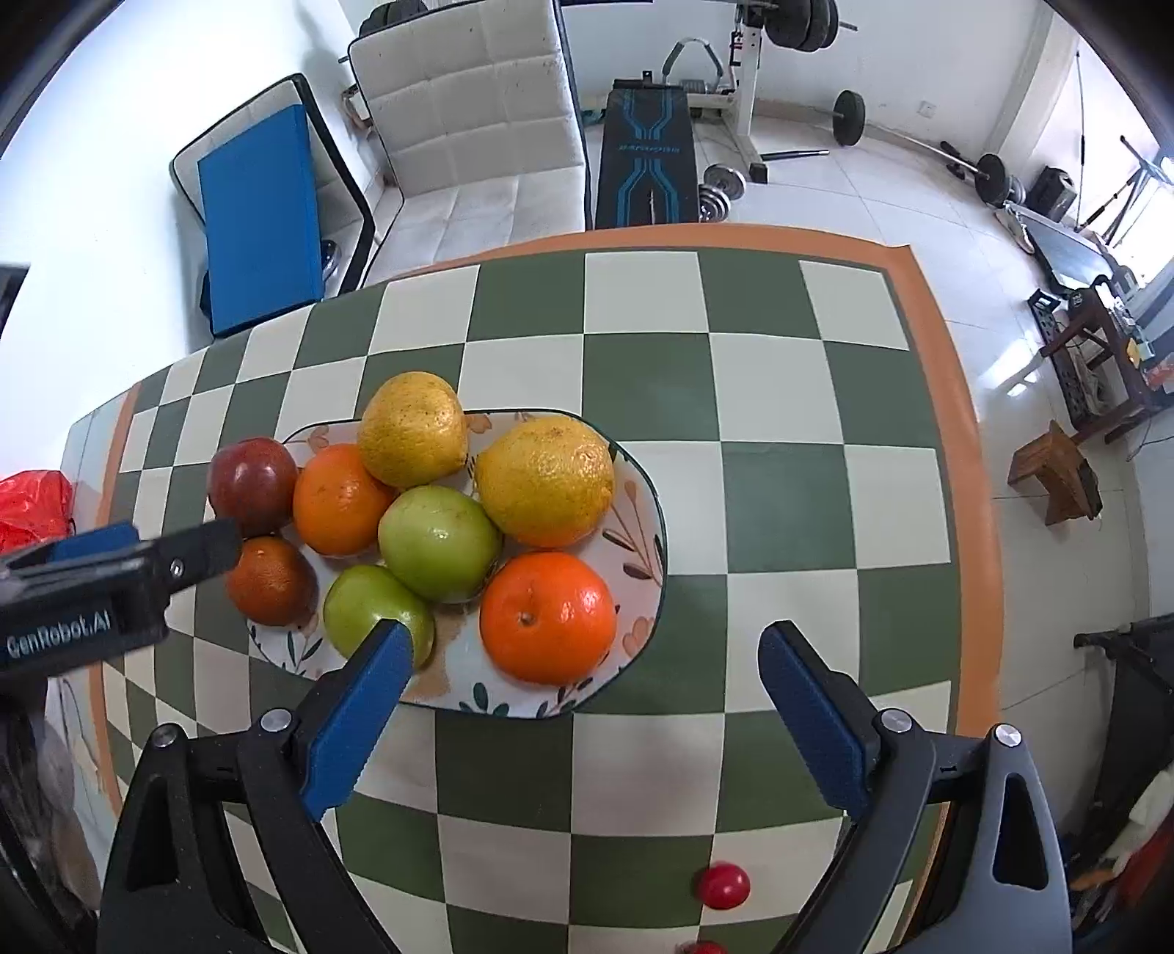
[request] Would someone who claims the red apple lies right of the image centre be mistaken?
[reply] yes
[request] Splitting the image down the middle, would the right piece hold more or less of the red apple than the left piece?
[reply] less
